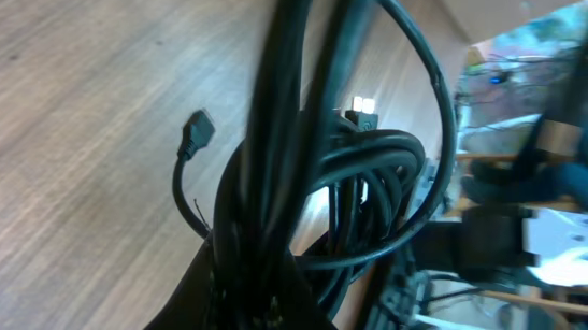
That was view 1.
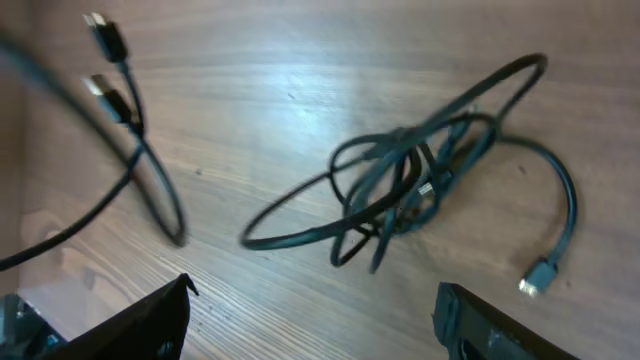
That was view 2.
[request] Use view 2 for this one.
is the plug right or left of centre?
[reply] Right.
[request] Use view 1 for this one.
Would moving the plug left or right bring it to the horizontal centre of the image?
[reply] Right.
